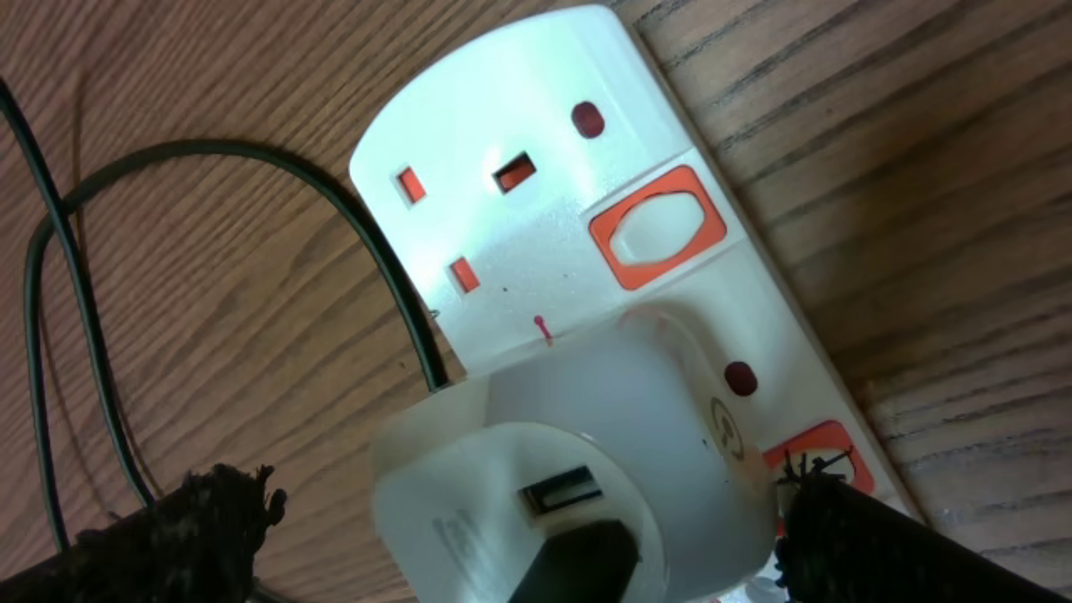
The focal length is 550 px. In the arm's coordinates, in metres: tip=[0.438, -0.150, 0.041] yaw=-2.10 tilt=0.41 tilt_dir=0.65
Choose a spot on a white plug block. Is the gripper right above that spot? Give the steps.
White plug block: pixel (553, 453)
Going straight down, the gripper lands at: (529, 498)
Error right in the image: about 0.008 m
Error up in the image: about 0.018 m
Image right, in the arm's axes = (cos(yaw), sin(yaw)) = (cos(-2.10), sin(-2.10)) = (-0.505, -0.863)
Image up, in the arm's axes = (-sin(yaw), cos(yaw)) = (0.863, -0.505)
Move = error right * image right + error up * image up = 0.008 * (-0.505, -0.863) + 0.018 * (0.863, -0.505) = (0.011, -0.016) m
New position = tip + move = (0.438, -0.150) + (0.011, -0.016) = (0.449, -0.166) m
Distance to move = sqrt(0.011^2 + (-0.016)^2) = 0.019 m
Lined up (within 0.02 m)? 0.019 < 0.02, so yes
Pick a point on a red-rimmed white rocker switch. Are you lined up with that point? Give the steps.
Red-rimmed white rocker switch: pixel (659, 226)
Going straight down, the gripper lands at: (529, 498)
Error right in the image: about 0.015 m
Error up in the image: about 0.045 m
Image right, in the arm's axes = (cos(yaw), sin(yaw)) = (cos(-2.10), sin(-2.10)) = (-0.505, -0.863)
Image up, in the arm's axes = (-sin(yaw), cos(yaw)) = (0.863, -0.505)
Move = error right * image right + error up * image up = 0.015 * (-0.505, -0.863) + 0.045 * (0.863, -0.505) = (0.031, -0.036) m
New position = tip + move = (0.438, -0.150) + (0.031, -0.036) = (0.469, -0.186) m
Distance to move = sqrt(0.031^2 + (-0.036)^2) = 0.048 m
Lined up (within 0.02 m)? 0.048 >= 0.02, so no
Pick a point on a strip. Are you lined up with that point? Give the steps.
Strip: pixel (501, 101)
Going straight down, the gripper lands at: (529, 498)
Error right in the image: about -0.015 m
Error up in the image: about 0.068 m
Image right, in the arm's axes = (cos(yaw), sin(yaw)) = (cos(-2.10), sin(-2.10)) = (-0.505, -0.863)
Image up, in the arm's axes = (-sin(yaw), cos(yaw)) = (0.863, -0.505)
Move = error right * image right + error up * image up = -0.015 * (-0.505, -0.863) + 0.068 * (0.863, -0.505) = (0.066, -0.021) m
New position = tip + move = (0.438, -0.150) + (0.066, -0.021) = (0.504, -0.171) m
Distance to move = sqrt(0.066^2 + (-0.021)^2) = 0.069 m
Lined up (within 0.02 m)? 0.069 >= 0.02, so no
